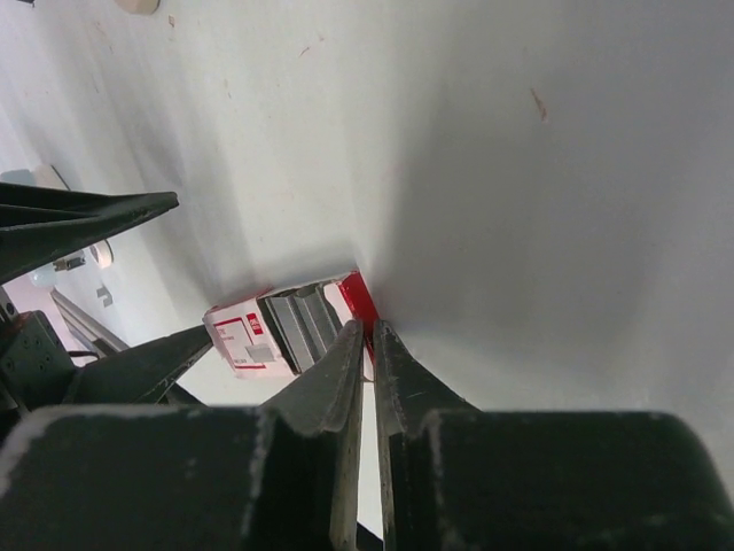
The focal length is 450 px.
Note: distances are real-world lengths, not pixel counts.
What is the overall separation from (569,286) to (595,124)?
0.115 feet

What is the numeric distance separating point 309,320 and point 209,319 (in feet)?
0.28

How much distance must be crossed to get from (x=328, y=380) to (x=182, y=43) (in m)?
0.15

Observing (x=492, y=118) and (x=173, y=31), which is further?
(x=173, y=31)

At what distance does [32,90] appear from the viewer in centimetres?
33.9

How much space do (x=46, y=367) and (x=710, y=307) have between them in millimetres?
243

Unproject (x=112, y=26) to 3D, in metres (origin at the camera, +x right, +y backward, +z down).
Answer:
(-0.120, -0.206, -0.117)

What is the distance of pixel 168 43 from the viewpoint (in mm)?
176

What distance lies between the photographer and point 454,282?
12.4 cm

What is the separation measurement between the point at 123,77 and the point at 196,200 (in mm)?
73

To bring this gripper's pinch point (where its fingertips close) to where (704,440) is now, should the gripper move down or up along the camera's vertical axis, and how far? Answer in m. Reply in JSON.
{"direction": "down", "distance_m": 0.017}

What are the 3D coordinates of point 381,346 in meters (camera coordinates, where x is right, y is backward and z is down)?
(0.002, -0.116, 0.017)

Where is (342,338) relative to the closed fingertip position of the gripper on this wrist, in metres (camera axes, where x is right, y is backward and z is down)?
(-0.007, 0.027, -0.001)

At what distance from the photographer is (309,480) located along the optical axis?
4.5 cm

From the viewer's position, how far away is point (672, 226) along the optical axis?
0.268 feet

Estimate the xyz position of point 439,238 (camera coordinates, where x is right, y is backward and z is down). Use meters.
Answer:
(0.018, -0.121, -0.011)

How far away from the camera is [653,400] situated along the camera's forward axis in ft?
0.32

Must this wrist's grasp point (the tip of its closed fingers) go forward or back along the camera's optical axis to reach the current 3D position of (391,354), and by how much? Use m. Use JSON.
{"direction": "back", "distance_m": 0.041}

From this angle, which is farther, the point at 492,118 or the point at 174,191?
the point at 174,191

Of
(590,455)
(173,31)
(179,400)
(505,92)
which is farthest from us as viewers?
(179,400)

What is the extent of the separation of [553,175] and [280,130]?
0.09 m

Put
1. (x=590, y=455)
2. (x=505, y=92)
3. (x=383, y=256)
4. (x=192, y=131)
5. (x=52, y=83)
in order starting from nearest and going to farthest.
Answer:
(x=590, y=455), (x=505, y=92), (x=383, y=256), (x=192, y=131), (x=52, y=83)

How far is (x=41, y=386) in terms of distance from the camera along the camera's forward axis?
19.3cm

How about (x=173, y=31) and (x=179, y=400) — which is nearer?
(x=173, y=31)

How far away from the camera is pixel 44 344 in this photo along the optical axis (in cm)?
20.2

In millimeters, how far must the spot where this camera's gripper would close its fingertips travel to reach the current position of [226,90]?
100

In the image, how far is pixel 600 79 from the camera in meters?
0.08
